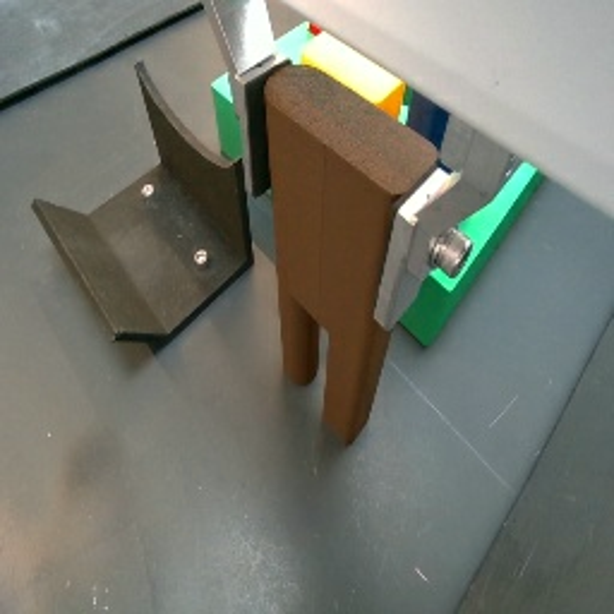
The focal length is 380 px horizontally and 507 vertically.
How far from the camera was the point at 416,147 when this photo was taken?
11.9cm

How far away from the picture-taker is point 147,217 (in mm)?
303

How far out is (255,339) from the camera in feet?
0.864

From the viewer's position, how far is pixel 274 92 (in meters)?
0.134

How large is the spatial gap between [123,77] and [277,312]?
0.288m

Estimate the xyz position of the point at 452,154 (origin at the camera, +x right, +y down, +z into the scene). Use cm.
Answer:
(3.8, -2.9, 9.3)

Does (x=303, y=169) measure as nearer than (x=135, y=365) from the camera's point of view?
Yes

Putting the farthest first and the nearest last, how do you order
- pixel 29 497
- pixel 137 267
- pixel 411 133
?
pixel 137 267 > pixel 29 497 > pixel 411 133

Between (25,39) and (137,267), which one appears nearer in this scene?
(137,267)

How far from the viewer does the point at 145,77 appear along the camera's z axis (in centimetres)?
27.9

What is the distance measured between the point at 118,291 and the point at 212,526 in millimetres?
132

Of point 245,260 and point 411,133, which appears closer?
point 411,133

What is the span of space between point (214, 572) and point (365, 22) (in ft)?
0.667

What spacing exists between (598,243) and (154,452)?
0.358 m

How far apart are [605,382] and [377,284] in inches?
7.39

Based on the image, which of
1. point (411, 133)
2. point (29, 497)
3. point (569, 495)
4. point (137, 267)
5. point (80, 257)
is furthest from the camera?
point (137, 267)

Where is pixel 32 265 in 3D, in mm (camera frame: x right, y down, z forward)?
(-208, -26, 290)

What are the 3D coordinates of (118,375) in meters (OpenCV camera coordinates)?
(-0.121, 0.033, 0.250)

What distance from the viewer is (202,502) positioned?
0.216 meters

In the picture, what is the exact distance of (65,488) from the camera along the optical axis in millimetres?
218

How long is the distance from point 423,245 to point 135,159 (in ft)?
1.034

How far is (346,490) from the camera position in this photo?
0.720ft

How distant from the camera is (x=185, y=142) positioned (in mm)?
268
